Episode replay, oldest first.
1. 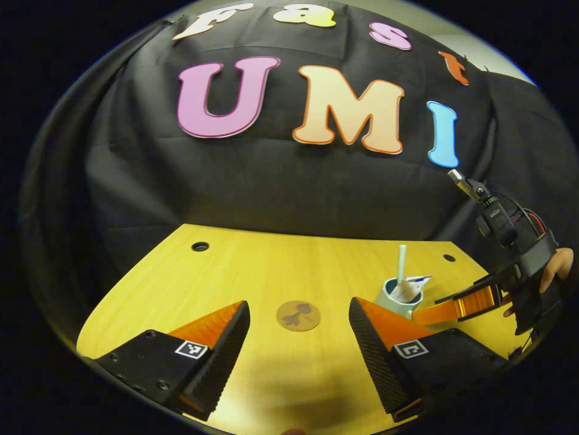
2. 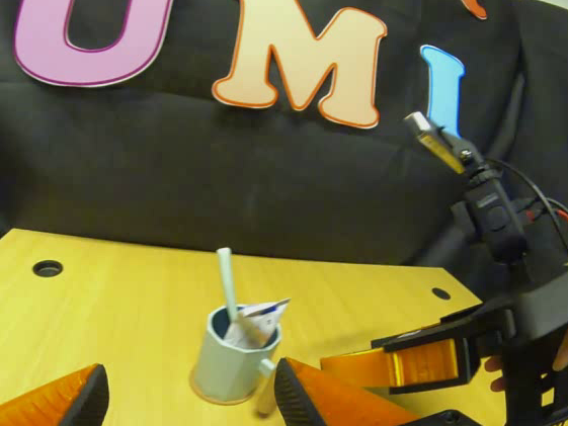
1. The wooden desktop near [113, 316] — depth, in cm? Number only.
37.4
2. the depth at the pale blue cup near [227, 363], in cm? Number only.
27.0
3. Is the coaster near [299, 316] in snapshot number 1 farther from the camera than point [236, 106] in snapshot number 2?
no
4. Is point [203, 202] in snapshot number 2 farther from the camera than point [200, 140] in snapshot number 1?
yes
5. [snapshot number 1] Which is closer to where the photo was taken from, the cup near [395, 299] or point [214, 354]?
point [214, 354]
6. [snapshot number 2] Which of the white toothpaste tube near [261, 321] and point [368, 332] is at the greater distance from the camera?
point [368, 332]
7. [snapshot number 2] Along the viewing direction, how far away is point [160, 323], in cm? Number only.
39.4
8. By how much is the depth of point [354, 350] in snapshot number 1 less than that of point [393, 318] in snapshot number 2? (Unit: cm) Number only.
33.9
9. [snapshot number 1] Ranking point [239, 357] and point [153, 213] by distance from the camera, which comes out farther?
point [153, 213]
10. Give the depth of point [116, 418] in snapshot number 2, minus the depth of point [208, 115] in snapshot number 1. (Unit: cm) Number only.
-20.7
